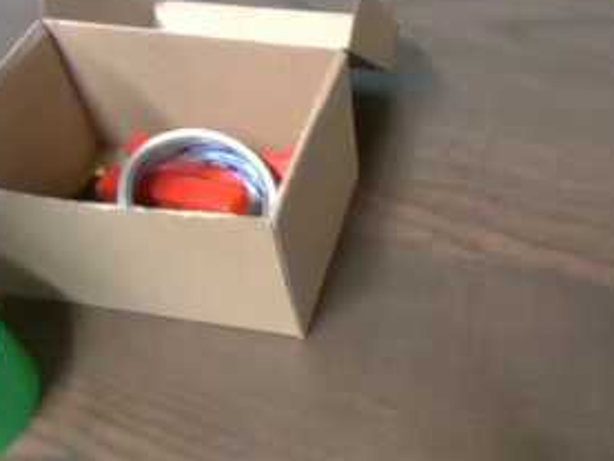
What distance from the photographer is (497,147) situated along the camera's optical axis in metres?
0.489

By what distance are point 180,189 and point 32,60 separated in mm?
116

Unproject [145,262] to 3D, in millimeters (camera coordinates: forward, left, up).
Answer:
(383, 80, -17)

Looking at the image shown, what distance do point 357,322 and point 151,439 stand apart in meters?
0.124

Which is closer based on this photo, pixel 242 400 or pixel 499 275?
pixel 242 400

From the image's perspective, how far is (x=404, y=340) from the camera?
0.397 metres

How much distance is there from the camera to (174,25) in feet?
1.895

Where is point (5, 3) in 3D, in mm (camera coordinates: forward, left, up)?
(684, 258, 198)

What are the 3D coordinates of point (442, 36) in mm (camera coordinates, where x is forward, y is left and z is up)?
(582, -111, 158)

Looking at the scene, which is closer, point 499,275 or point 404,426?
point 404,426

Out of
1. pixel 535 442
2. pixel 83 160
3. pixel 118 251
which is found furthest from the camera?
pixel 83 160

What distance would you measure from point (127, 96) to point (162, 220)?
178 mm

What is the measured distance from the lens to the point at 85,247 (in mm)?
389

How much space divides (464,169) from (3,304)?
29.6 cm

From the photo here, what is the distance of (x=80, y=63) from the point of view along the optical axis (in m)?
0.485

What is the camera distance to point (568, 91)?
51.8 cm

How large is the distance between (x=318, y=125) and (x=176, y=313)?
13.5 centimetres

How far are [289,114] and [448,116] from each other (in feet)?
0.421

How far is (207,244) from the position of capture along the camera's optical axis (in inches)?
13.76

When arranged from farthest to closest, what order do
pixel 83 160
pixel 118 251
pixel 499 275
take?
pixel 83 160
pixel 499 275
pixel 118 251

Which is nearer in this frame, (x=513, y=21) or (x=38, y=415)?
(x=38, y=415)

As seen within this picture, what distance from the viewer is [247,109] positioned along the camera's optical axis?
1.536 feet

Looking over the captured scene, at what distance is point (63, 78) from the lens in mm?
485
